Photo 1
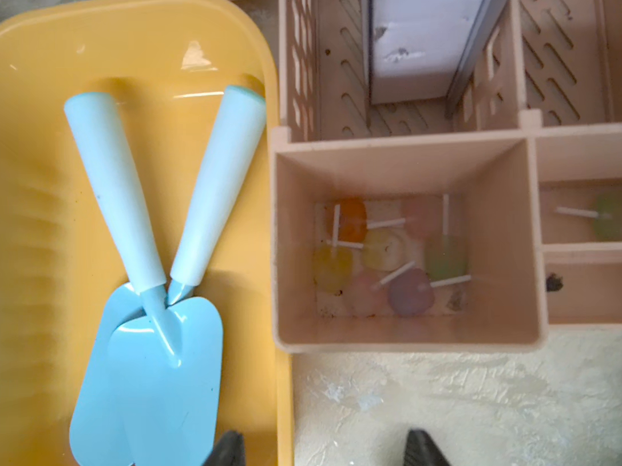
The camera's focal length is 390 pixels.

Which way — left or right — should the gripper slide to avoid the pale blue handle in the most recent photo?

Right.

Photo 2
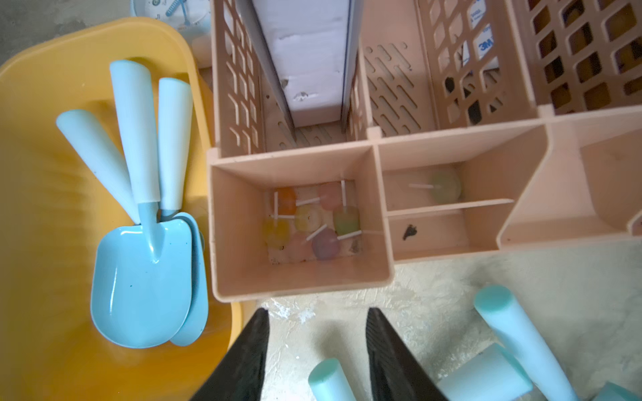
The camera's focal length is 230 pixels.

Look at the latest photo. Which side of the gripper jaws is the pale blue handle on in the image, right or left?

Left.

